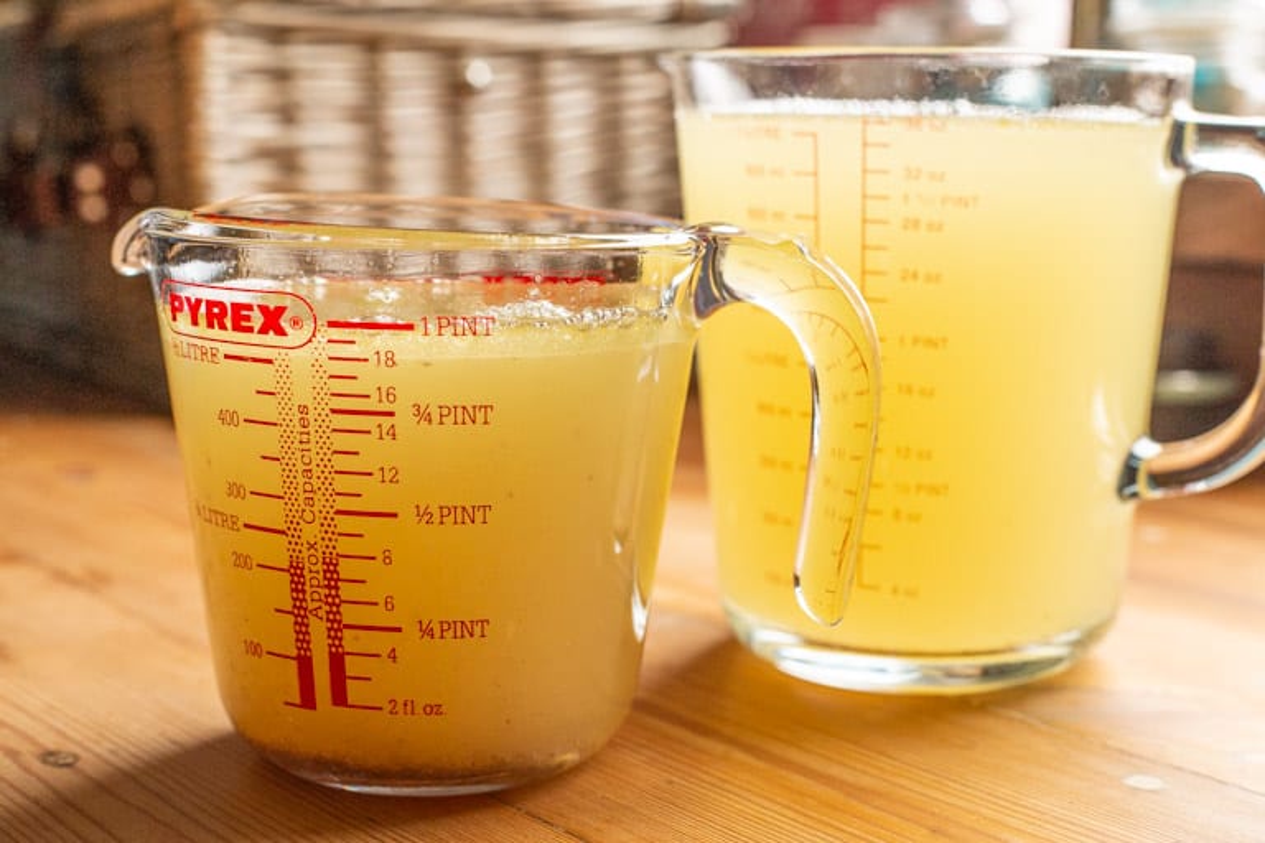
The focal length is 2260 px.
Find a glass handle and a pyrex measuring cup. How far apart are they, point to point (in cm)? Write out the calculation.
Glass handle: at (830, 391), depth ≈ 44.0 cm
Pyrex measuring cup: at (457, 460), depth ≈ 41.2 cm
Offset across the image ≈ 7.2 cm
Depth offset = 44.0 − 41.2 = 2.8 cm
Distance = √(offset across the image² + depth offset²) = √(7.2² + 2.8²) = 7.7 cm
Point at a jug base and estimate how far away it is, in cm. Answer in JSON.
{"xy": [910, 664], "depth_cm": 48.1}
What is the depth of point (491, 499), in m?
0.415
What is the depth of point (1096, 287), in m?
0.468
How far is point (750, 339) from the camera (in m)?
0.487
